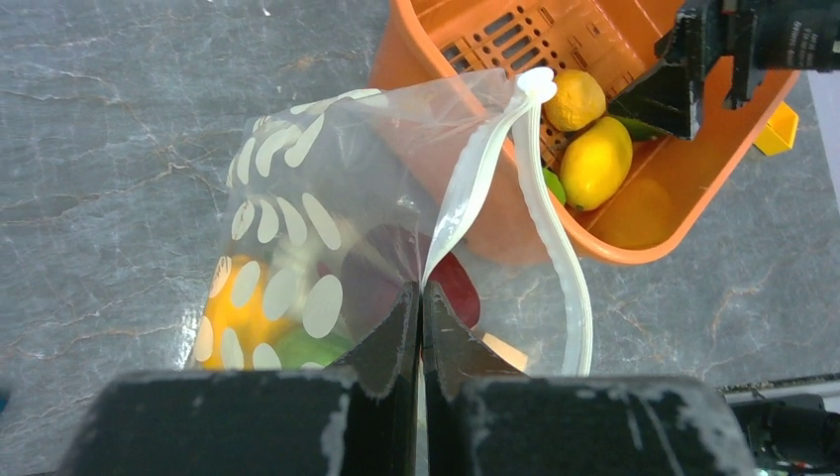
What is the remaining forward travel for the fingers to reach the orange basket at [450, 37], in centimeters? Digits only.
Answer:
35.6
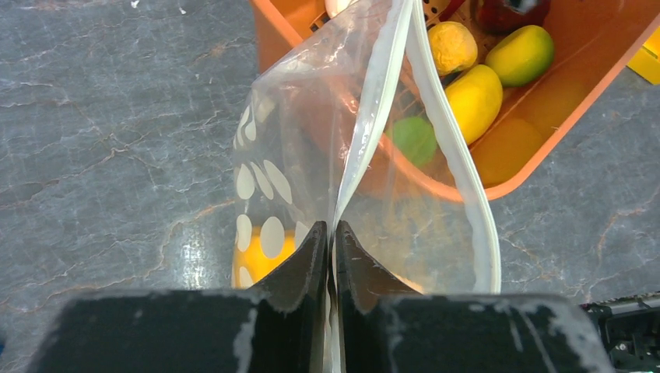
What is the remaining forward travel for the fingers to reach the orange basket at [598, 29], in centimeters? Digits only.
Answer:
28.0
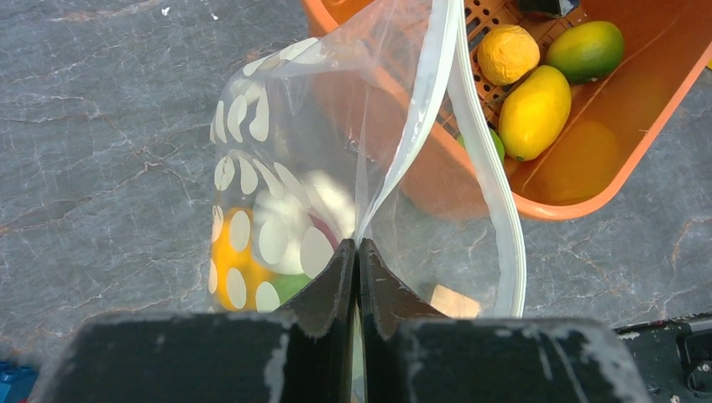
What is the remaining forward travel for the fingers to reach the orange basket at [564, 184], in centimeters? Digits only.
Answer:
11.6
